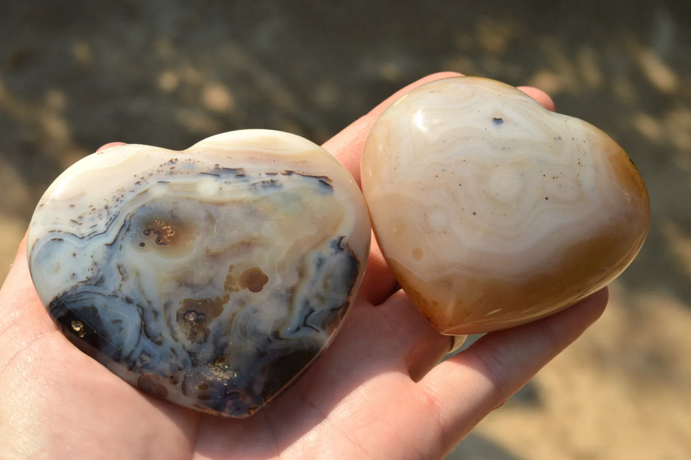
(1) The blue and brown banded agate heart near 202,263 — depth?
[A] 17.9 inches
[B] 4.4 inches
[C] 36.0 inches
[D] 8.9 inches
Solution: D
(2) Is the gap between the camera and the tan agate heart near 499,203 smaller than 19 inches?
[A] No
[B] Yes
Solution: B
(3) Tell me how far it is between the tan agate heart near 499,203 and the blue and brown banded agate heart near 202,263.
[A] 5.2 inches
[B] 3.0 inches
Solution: B
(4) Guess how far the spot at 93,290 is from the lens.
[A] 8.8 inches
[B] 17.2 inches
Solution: A
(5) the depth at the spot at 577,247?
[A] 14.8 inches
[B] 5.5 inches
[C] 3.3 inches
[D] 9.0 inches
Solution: D
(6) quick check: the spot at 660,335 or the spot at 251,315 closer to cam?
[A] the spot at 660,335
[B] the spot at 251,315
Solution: B
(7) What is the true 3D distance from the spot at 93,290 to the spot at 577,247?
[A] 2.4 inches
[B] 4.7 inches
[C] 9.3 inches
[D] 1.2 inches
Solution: B
